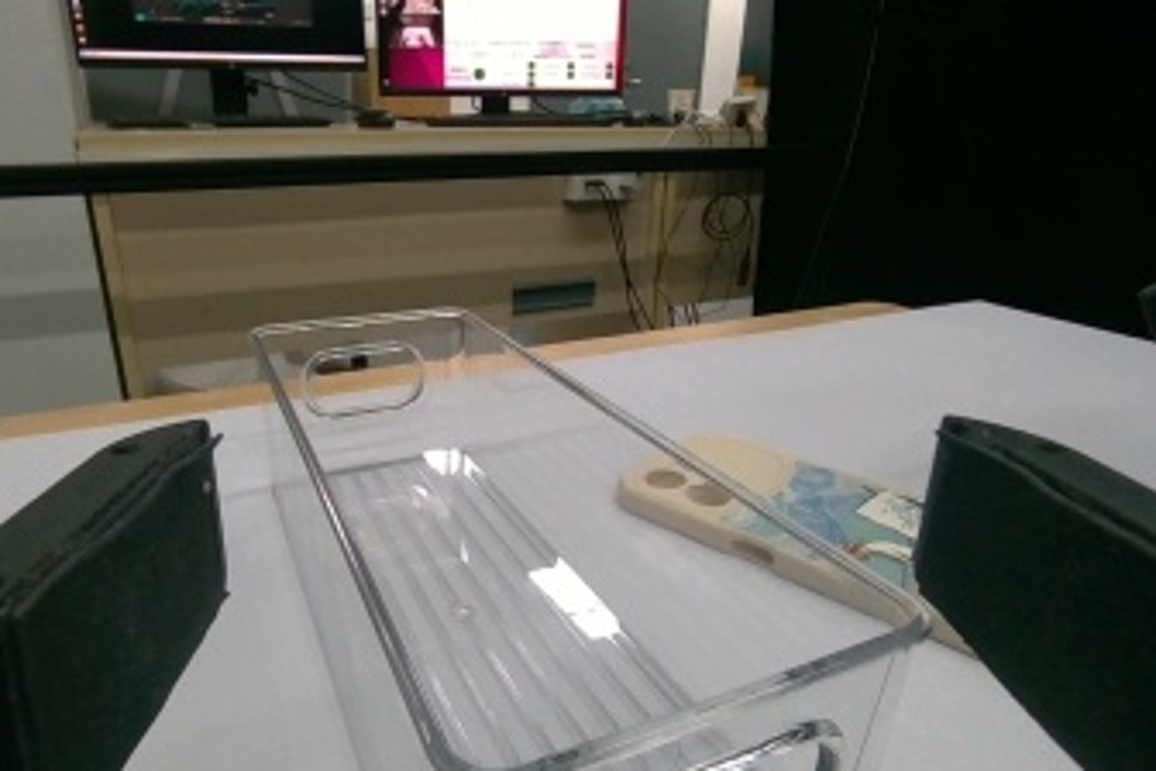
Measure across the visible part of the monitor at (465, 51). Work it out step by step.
Actual size ≈ 60.8 cm
Endpoints: (380, 51), (621, 51)
Apparent size = 621 − 380 = 241 px
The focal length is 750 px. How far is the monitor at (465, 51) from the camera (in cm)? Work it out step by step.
Depth = focal length × actual size / apparent size = 750 × 60.8 / 241 = 189.2 cm
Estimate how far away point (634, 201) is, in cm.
170.1
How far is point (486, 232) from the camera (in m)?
1.587
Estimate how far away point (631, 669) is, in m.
0.230
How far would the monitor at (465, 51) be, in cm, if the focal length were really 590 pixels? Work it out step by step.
Depth = focal length × actual size / apparent size = 590 × 60.8 / 241 = 148.8 cm
